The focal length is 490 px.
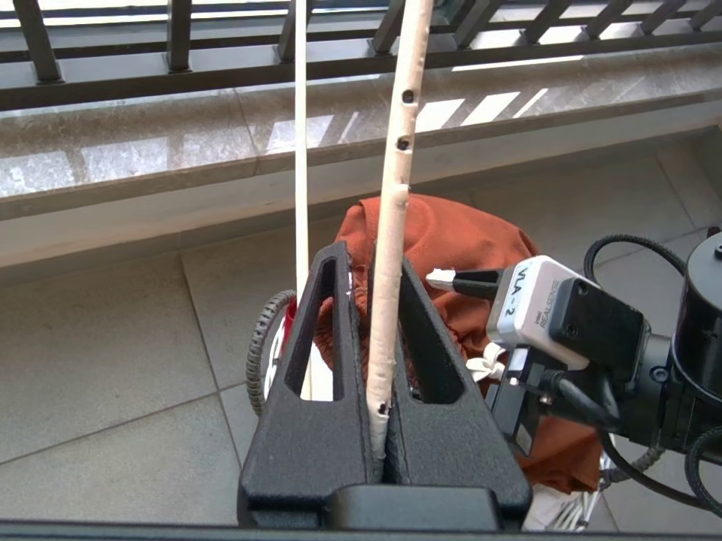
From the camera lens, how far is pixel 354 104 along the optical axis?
659 mm

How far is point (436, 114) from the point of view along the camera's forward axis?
0.71 meters

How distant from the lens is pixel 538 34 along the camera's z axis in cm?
72.7

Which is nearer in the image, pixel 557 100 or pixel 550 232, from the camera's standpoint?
pixel 557 100

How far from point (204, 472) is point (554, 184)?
935 mm

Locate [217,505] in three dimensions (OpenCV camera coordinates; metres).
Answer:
(-0.210, 0.343, 0.694)

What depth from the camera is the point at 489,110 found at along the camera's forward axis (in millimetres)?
747

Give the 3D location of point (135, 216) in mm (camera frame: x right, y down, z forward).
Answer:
(-306, -73, 642)

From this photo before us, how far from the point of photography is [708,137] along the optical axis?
52.46 inches

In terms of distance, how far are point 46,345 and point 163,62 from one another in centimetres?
44.2

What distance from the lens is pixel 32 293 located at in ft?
2.23

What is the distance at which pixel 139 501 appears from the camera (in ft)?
2.15

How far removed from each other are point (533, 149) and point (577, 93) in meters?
0.17

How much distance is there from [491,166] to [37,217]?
780mm

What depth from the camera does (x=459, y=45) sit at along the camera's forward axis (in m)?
0.68

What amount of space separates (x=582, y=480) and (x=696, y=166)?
1.20 m

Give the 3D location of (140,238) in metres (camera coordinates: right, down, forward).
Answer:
(-0.328, -0.048, 0.701)

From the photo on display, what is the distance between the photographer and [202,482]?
696mm

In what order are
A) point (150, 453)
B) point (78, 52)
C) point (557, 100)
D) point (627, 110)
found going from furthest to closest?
point (627, 110) → point (557, 100) → point (150, 453) → point (78, 52)

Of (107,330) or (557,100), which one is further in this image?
(557,100)

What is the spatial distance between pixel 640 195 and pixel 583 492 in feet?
3.11

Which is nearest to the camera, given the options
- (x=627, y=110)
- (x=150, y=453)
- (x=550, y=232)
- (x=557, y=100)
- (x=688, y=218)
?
(x=150, y=453)

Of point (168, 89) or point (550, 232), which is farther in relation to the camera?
point (550, 232)
